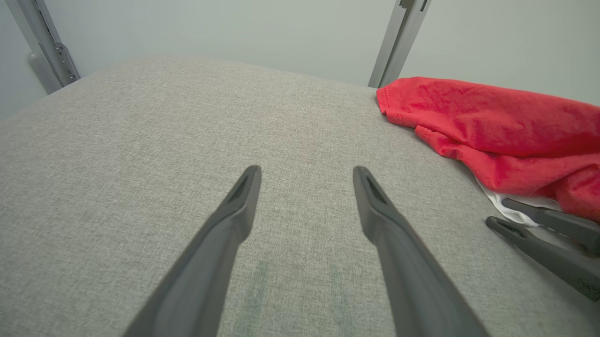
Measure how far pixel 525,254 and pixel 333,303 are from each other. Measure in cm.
16.7 cm
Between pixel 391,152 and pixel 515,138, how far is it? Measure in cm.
12.5 cm
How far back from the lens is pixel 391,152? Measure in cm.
24.5 cm
